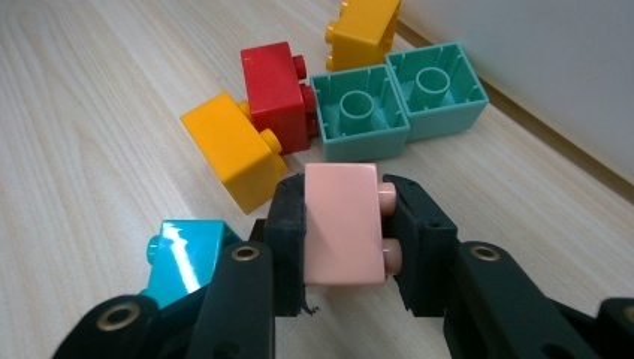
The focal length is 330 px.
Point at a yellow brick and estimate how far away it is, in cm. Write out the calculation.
Location: (232, 150)
Edges: (212, 166), (267, 130)
Apparent size = √((267 − 212)² + (166 − 130)²) = 66 px
Actual size ≈ 2.2 cm
Distance from the camera = focal length × actual size ÷ apparent size = 330 × 2.2 ÷ 66 = 11.0 cm
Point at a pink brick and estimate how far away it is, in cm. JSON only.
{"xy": [341, 223], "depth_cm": 8.5}
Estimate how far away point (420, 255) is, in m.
0.07
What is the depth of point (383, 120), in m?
0.14
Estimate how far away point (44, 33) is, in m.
0.18
